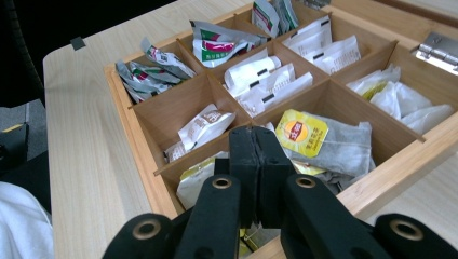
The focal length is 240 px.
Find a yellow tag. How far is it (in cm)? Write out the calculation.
Pixel: (300, 131)
Opposite edges: (279, 123), (322, 141)
Apparent size = √((322 - 279)² + (141 - 123)²) = 47 px
Actual size ≈ 3.1 cm
Distance from the camera = focal length × actual size / apparent size = 240 × 3.1 / 47 = 15.8 cm
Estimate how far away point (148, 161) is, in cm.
15.2
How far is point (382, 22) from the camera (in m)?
0.201
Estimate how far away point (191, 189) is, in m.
0.143
